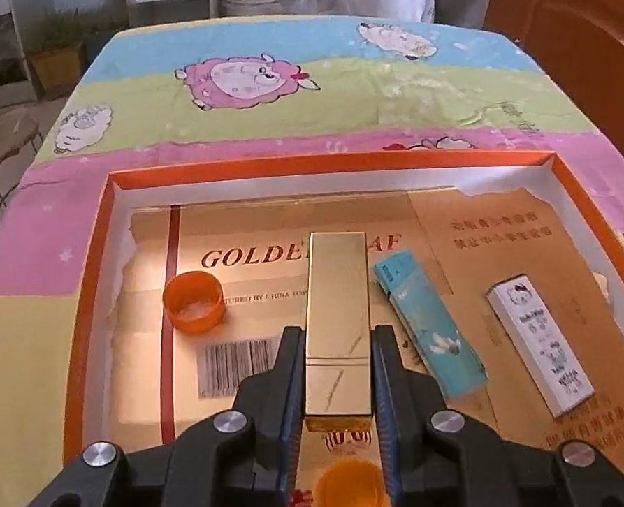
In three-dimensional space, how far apart are the cartoon-sheep cloth @ (310, 89) and the orange cap @ (195, 302) in cm?
=> approximately 23.4 cm
I want to know how far the gold rectangular box @ (337, 320) is from pixel (460, 122). Answer in cm.
=> approximately 28.5 cm
The gold rectangular box @ (337, 320) is how far from the camera in cm?
=> approximately 11.7 cm
Is pixel (112, 82) nearer than 10 cm to the camera or not? Return a boolean.
=> false
Estimate the camera's range to the cartoon-sheep cloth @ (310, 89). Answer in cm.
=> approximately 36.1 cm
Farther one, the orange-rimmed shallow box @ (316, 163) or the orange cap @ (195, 302)?
=> the orange-rimmed shallow box
What distance is there between the light blue pack @ (429, 334) and pixel (413, 83) in cm?
=> approximately 27.6 cm
At what distance from the camera does the light blue pack @ (429, 334) appear in cm?
=> approximately 19.3 cm
